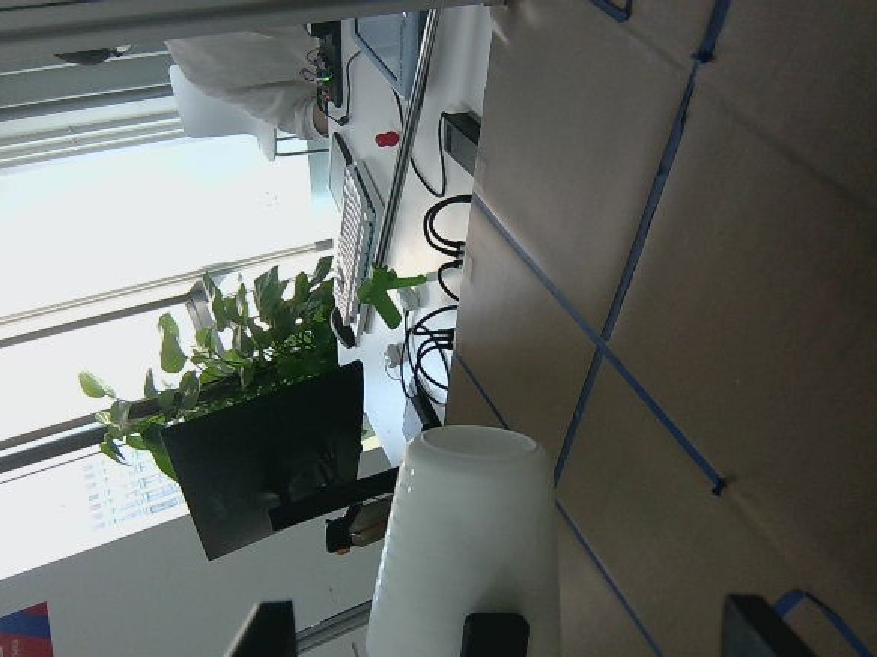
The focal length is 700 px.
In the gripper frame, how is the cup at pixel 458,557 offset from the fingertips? left by 10 millimeters, down by 20 millimeters, forward by 82 millimeters
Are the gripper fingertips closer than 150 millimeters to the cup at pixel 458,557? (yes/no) yes
